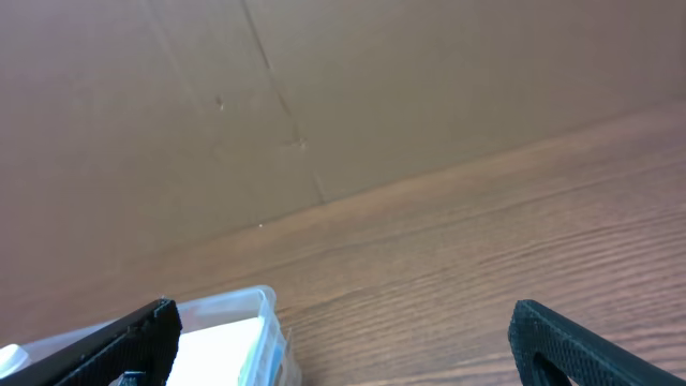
**Question:** the white cap less than 90 cm from the end effector fingertips
A. No
B. Yes
**Answer:** B

